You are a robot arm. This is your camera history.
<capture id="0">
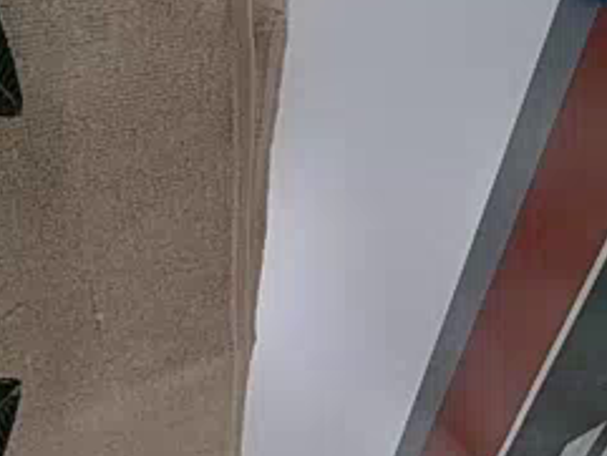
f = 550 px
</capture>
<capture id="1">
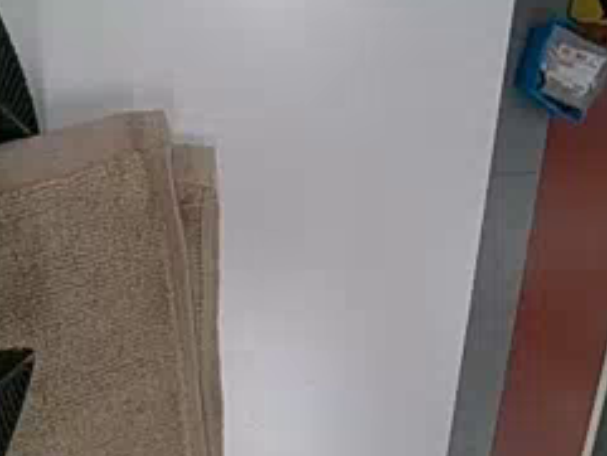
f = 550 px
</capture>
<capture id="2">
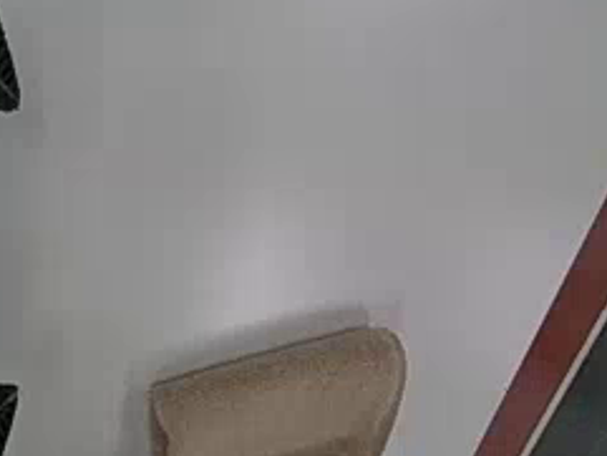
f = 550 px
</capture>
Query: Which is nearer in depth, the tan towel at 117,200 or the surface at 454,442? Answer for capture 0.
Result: tan towel at 117,200
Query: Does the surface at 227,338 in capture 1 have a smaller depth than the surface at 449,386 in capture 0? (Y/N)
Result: Y
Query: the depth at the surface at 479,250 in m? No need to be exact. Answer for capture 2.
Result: 0.4
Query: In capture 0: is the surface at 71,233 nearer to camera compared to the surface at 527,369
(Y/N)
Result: Y
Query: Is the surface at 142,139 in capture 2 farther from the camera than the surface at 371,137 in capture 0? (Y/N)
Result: N
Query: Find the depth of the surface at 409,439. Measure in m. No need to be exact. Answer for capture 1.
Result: 0.4
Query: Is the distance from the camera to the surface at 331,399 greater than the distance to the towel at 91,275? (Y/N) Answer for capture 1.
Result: Y
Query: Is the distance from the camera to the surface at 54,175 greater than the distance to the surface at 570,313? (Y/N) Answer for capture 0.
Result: N
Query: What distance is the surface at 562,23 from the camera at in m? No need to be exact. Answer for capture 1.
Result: 1.7
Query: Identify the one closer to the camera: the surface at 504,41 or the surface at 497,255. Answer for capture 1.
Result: surface at 504,41
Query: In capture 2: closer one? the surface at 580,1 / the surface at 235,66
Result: surface at 235,66
